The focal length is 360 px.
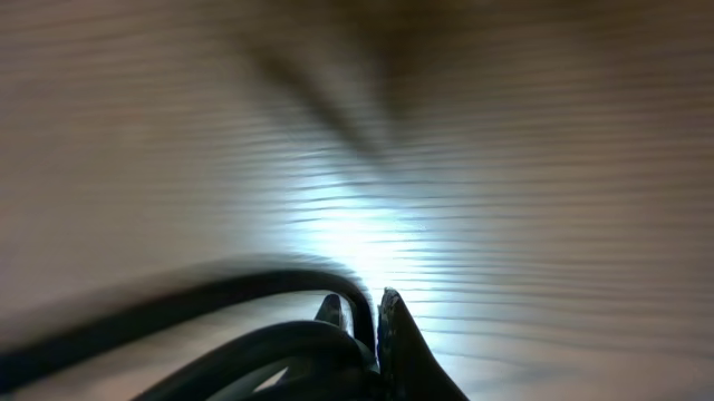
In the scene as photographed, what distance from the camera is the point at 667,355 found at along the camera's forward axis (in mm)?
161

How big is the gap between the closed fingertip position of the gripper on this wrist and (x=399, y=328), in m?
0.023

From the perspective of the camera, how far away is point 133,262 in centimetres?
17.9

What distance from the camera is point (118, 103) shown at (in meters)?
0.148

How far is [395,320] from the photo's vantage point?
3.17 inches

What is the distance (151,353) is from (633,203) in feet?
0.808

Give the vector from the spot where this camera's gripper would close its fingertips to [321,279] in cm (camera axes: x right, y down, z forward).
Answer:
(-1.5, 0.2, 7.4)

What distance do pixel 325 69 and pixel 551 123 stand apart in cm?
8.5

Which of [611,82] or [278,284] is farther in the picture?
[278,284]

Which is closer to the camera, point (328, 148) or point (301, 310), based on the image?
point (328, 148)

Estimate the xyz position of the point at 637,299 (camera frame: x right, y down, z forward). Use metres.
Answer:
(0.121, 0.043, 0.153)

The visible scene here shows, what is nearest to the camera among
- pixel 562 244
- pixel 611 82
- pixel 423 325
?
pixel 611 82

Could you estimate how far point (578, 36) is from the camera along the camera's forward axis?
0.119m

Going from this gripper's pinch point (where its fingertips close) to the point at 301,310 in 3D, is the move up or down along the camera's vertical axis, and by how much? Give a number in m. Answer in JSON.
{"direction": "down", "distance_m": 0.020}

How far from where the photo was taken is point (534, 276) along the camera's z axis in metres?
0.155

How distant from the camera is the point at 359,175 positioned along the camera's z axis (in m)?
0.147

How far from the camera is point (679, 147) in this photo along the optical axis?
0.128m

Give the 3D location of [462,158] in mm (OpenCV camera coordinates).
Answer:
(42, -16, 140)

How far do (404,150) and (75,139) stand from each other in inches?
5.63

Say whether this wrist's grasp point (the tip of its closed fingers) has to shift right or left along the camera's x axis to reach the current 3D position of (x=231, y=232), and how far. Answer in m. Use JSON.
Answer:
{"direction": "left", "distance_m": 0.056}

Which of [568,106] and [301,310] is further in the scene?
[301,310]

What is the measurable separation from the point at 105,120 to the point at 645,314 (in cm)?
24.6

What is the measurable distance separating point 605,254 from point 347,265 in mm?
108

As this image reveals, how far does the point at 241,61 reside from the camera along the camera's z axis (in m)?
0.136

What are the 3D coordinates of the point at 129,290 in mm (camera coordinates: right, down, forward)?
(-116, 48, 187)

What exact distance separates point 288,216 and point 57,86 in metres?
0.110

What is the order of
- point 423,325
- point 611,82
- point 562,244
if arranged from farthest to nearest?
point 423,325
point 562,244
point 611,82
